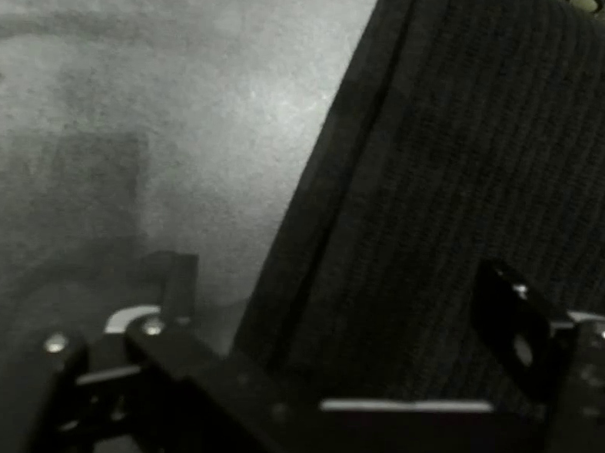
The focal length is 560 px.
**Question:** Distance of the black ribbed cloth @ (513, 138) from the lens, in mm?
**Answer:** around 192 millimetres

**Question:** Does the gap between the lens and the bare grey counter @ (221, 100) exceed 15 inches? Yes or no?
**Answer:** no

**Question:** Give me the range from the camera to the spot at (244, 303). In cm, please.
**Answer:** around 17.6 centimetres

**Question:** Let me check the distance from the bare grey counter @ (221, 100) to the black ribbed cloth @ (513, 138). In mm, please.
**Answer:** around 96 millimetres

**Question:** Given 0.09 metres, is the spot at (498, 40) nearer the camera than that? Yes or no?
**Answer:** no

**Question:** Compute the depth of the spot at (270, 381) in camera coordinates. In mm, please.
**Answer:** around 93 millimetres

